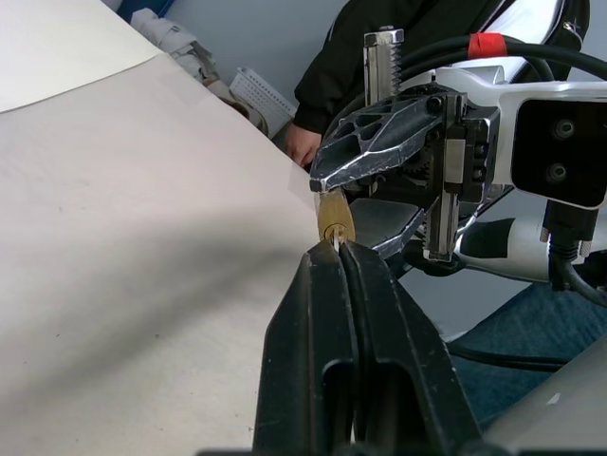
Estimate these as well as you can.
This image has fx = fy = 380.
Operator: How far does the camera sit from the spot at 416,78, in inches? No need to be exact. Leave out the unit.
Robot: 7
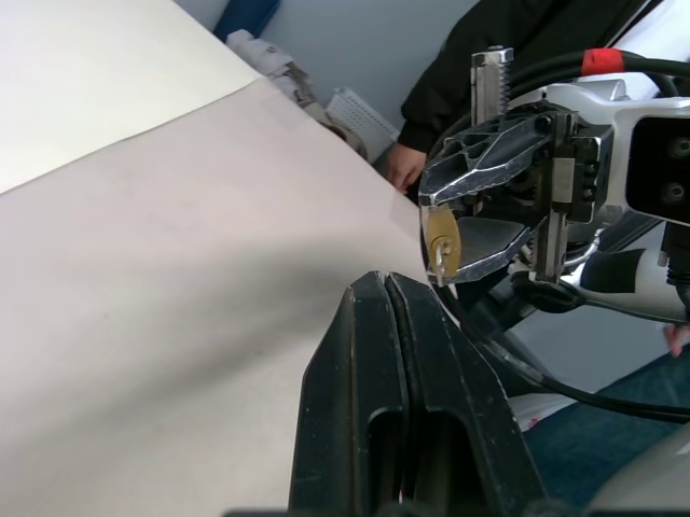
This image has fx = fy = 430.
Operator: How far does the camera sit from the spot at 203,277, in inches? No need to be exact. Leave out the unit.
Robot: 12
